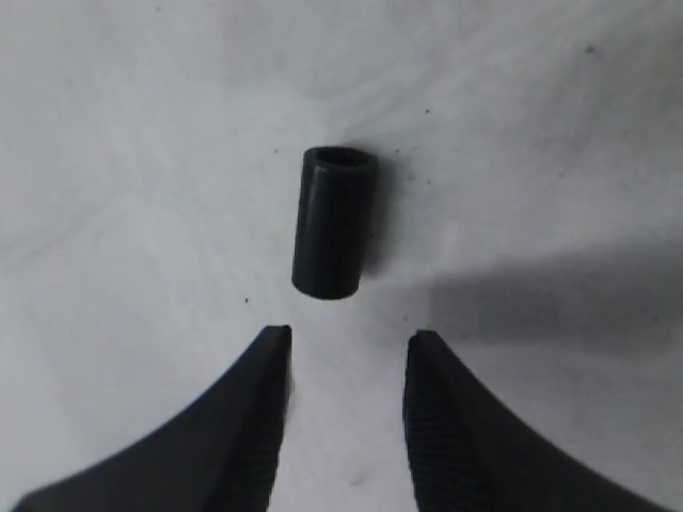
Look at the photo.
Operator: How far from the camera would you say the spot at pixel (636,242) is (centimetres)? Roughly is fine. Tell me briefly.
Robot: Depth: 11 centimetres.
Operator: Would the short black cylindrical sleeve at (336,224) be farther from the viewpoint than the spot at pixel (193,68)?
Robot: No
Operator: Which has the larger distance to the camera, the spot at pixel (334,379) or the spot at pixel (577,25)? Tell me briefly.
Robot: The spot at pixel (334,379) is further away.
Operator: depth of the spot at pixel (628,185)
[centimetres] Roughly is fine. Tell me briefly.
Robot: It's 11 centimetres away.
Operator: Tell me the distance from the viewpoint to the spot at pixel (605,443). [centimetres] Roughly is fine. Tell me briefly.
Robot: The spot at pixel (605,443) sits about 13 centimetres away.
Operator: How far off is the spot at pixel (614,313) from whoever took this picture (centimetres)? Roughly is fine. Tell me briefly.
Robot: Roughly 11 centimetres from the viewpoint.
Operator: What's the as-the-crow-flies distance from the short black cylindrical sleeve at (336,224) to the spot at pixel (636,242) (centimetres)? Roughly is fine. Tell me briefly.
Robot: About 6 centimetres, straight-line.
